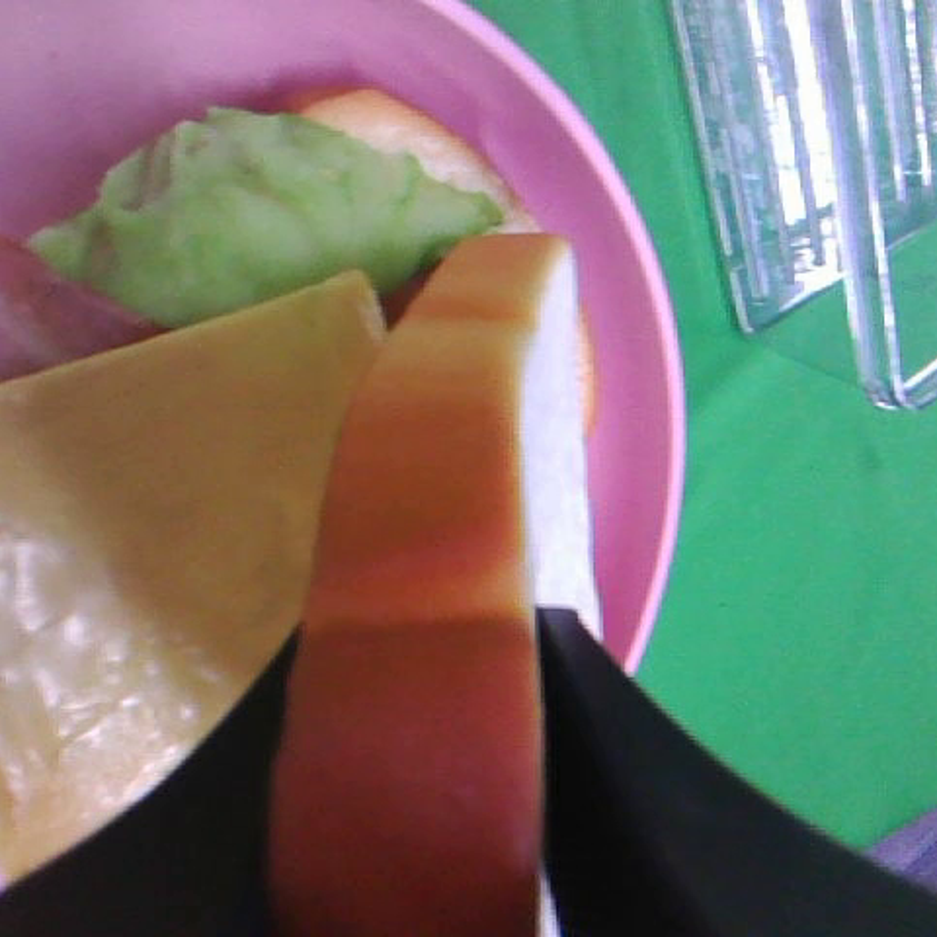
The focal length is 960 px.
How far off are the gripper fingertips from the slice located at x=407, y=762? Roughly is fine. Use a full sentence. The separation between the fingertips and the slice located at x=407, y=762 measures 5 centimetres.
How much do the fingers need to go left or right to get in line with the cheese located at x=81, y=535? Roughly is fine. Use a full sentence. For the fingers to line up with the cheese located at x=81, y=535, the hand should shift 5 centimetres left.
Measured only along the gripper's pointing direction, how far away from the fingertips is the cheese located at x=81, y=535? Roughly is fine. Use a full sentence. The forward distance from the fingertips along the approach axis to the cheese located at x=81, y=535 is 3 centimetres.
